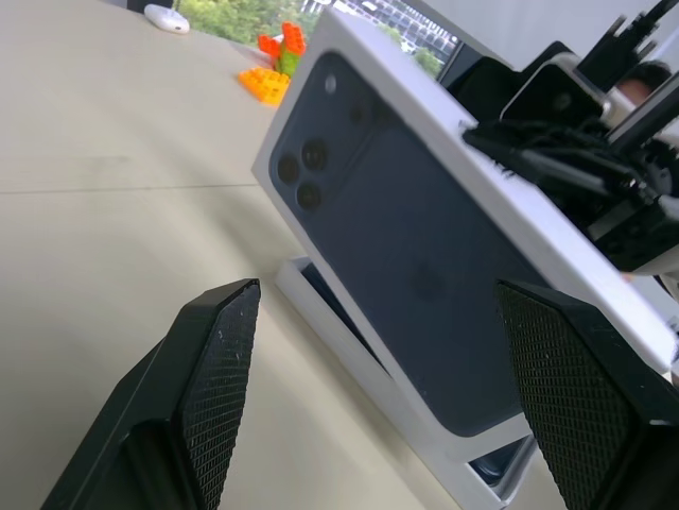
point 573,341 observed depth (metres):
0.070
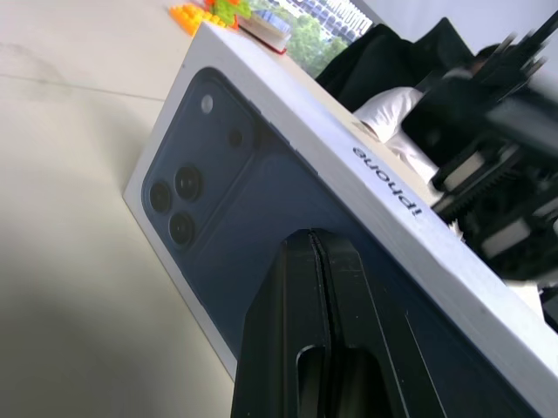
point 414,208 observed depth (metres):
0.104
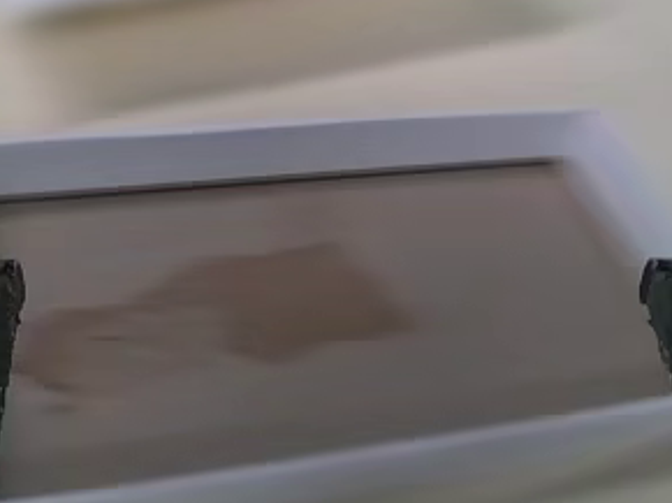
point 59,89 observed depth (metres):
0.246
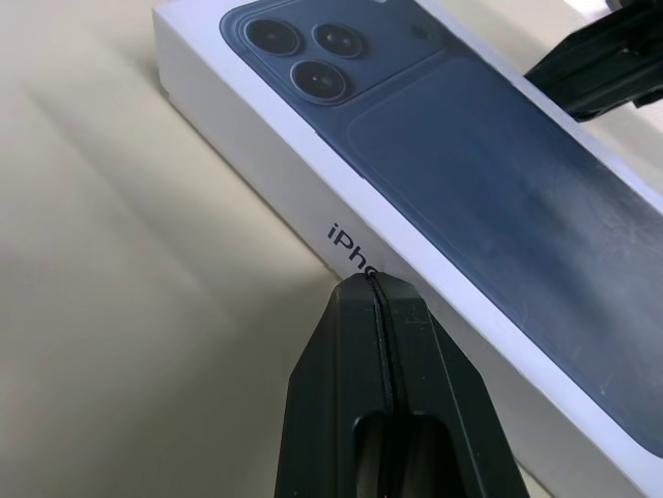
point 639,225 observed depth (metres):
0.116
